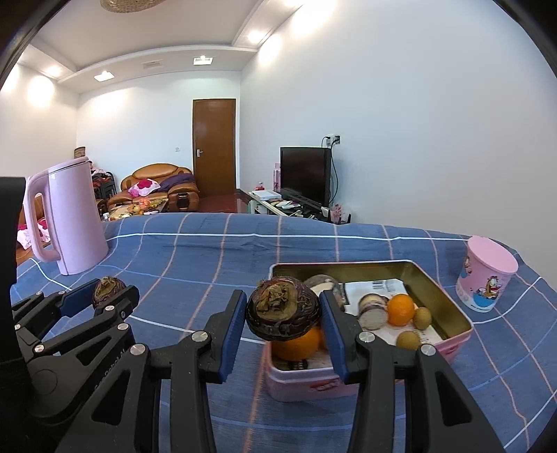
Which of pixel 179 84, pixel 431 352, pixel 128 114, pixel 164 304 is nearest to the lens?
pixel 431 352

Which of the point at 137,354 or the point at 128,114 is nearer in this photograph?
the point at 137,354

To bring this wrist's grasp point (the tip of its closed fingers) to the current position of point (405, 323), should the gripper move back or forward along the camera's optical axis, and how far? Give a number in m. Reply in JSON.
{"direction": "forward", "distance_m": 0.070}

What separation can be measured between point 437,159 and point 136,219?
124.6 cm

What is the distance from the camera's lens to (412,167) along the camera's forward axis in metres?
0.978

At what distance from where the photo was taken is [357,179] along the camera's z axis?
1.403 metres

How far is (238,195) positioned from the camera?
13.795 ft

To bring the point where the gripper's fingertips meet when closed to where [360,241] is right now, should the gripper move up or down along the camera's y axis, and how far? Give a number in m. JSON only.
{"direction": "up", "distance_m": 0.034}

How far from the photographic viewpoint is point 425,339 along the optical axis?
0.181 meters

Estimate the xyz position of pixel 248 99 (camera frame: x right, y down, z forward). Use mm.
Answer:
(-577, -2527, 3210)

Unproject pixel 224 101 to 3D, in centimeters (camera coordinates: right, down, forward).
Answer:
(-115.9, -282.0, 359.0)

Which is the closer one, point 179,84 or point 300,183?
point 300,183

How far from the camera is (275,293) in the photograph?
0.353 feet

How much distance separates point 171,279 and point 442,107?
50.72 inches

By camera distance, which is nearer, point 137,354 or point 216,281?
point 137,354

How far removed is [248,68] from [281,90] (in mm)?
1820

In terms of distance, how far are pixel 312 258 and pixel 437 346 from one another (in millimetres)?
216

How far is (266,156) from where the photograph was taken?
2804 millimetres

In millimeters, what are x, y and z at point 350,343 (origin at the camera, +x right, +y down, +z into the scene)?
(27, 40, 73)

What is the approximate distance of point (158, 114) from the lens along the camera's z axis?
10.205 ft

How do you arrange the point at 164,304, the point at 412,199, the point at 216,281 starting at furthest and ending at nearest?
the point at 412,199, the point at 216,281, the point at 164,304

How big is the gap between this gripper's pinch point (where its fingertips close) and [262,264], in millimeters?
189

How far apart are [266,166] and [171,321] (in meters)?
2.868

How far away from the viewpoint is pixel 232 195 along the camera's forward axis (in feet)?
13.863

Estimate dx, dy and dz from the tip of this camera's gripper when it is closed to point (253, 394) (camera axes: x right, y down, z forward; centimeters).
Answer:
(-2.4, 9.2, 1.4)

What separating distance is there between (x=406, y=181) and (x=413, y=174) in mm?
59

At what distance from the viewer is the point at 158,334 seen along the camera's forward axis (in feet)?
0.632
